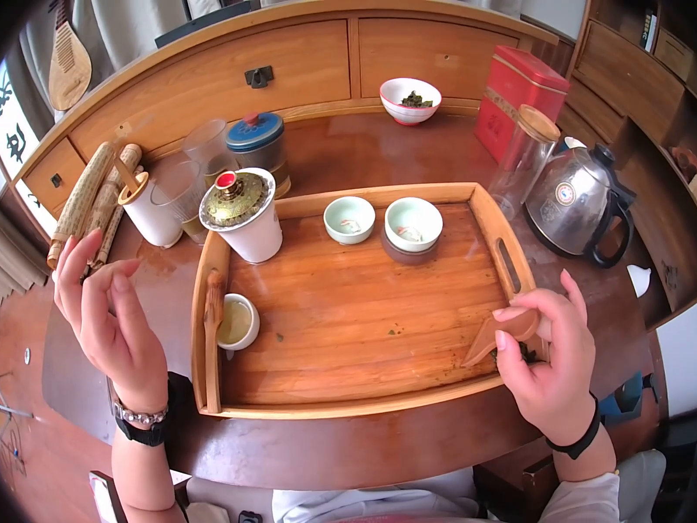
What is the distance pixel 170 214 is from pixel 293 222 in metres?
0.166

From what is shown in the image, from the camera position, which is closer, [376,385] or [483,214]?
[376,385]

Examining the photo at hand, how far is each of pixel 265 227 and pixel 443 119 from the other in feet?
1.415

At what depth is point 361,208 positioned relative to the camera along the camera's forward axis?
322 mm

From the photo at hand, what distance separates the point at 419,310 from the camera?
0.269 m

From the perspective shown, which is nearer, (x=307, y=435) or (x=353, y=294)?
(x=307, y=435)

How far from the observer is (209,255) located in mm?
279

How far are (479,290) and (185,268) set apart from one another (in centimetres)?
37.9

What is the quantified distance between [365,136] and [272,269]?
0.299 m

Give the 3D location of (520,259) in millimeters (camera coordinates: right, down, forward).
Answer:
(188, -3, 249)

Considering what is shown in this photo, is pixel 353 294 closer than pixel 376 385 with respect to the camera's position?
No

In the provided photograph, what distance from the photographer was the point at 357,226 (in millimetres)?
318

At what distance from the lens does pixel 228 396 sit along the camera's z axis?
0.230 m

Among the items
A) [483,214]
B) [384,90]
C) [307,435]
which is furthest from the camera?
[384,90]

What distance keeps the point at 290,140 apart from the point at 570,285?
0.471m

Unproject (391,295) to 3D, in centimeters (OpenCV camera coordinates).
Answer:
(4.5, 3.6, 27.9)

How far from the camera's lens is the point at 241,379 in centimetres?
24.0

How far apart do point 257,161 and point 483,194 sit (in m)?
0.296

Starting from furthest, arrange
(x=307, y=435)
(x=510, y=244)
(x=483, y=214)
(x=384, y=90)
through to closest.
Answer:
1. (x=384, y=90)
2. (x=483, y=214)
3. (x=510, y=244)
4. (x=307, y=435)

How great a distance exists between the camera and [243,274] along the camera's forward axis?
299mm

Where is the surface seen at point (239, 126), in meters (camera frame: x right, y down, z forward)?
(-0.137, -0.170, 0.285)

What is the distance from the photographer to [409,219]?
0.281m

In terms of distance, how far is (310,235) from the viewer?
0.328 m
